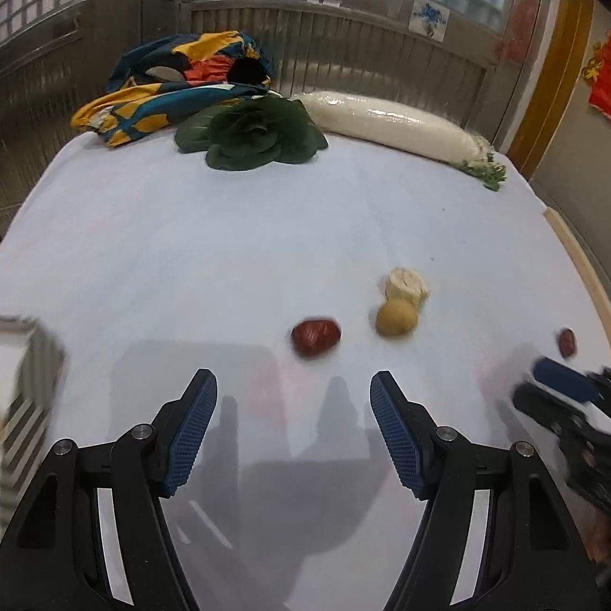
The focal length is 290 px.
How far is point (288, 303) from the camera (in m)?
0.183
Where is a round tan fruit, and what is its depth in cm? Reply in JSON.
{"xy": [396, 318], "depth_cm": 16.2}
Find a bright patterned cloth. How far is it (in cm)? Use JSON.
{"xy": [184, 92], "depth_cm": 29.0}
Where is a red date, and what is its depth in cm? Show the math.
Position in the image: (316, 338)
Edges: (292, 344), (340, 328)
Span in pixels = √((340 - 292)² + (344 - 328)²) = 51 px
Physical span ≈ 2.8 cm
Depth = focal length · physical span / span in pixels = 290 · 2.8 / 51 = 15.9 cm
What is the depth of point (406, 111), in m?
0.311
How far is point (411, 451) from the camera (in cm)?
7.1
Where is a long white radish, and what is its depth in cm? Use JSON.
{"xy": [395, 125], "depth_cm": 31.9}
